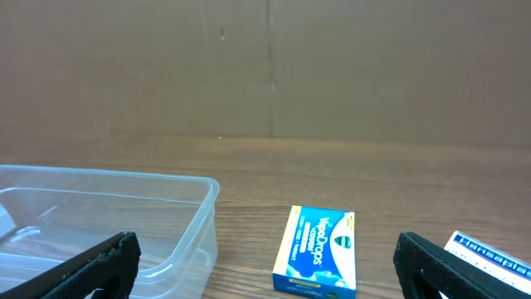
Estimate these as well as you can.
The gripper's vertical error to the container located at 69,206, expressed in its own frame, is 146 mm down.
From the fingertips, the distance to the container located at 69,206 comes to 368 mm.
